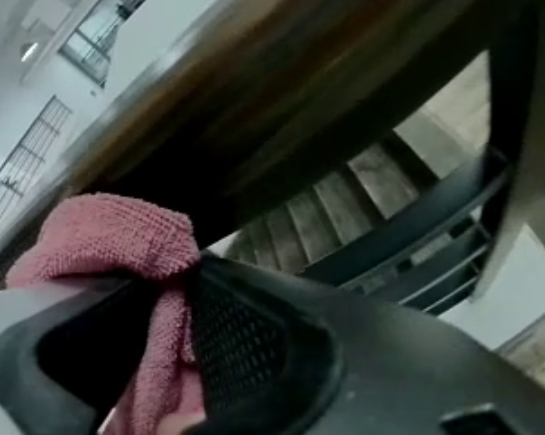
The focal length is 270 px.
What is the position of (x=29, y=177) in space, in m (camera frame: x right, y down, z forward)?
(-5.727, -0.554, 4.942)

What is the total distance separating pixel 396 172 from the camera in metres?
1.341

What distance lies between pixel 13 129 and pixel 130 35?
6798 mm

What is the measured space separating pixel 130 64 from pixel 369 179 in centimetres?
149.5

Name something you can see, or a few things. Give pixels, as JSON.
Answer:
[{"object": "pink cloth", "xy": [110, 239]}]

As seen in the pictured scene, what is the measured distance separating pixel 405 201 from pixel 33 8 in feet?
23.292

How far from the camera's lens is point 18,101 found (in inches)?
194.52

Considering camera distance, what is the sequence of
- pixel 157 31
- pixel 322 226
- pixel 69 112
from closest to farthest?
pixel 157 31 → pixel 322 226 → pixel 69 112

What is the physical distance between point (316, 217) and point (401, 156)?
25.57 inches

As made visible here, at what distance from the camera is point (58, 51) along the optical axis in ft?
17.559

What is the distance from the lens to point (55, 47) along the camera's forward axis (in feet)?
16.962

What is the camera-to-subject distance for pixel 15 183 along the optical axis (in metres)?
4.585

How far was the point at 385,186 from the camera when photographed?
1346 millimetres

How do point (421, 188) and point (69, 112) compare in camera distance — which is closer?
point (421, 188)

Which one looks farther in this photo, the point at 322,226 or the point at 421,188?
the point at 322,226

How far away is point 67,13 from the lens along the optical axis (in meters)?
3.607

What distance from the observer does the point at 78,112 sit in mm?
6919

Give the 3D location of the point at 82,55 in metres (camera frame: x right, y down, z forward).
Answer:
(-5.574, -4.708, 5.853)
